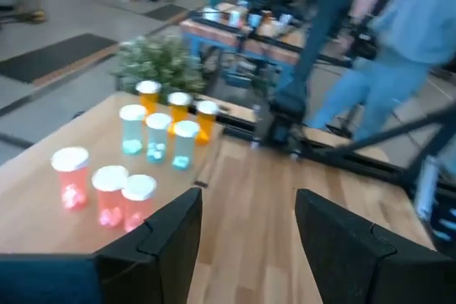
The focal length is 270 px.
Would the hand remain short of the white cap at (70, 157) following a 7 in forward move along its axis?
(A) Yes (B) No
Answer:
B
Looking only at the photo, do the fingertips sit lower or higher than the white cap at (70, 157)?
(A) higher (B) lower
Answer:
B
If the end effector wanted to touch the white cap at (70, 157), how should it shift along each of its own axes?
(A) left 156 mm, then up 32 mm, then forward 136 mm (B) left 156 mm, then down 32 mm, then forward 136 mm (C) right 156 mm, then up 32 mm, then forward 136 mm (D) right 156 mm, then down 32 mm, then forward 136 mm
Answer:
B
